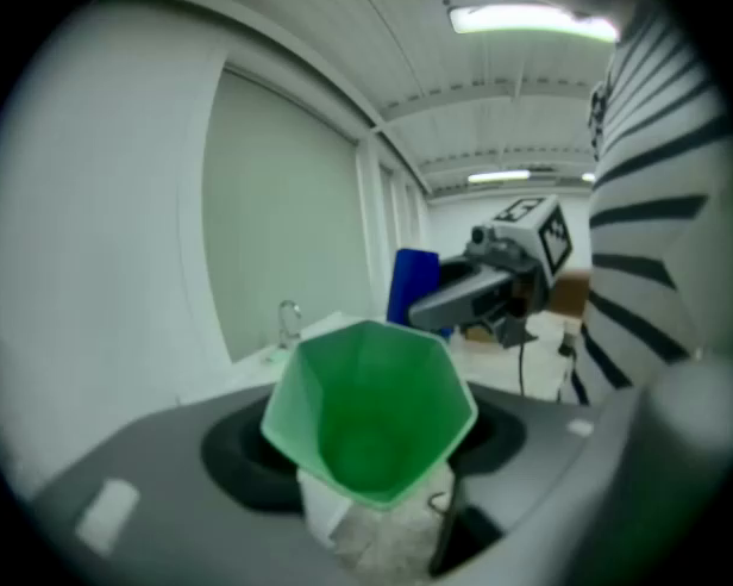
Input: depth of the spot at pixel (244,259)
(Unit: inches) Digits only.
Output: 32.2
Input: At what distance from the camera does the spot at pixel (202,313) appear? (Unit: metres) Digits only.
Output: 0.533
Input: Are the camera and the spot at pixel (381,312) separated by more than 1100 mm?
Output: Yes.
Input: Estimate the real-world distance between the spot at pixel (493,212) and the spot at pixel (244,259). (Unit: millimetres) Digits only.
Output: 5234
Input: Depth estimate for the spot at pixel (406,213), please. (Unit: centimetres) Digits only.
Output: 273.0
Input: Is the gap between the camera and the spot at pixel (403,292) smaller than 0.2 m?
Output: Yes.
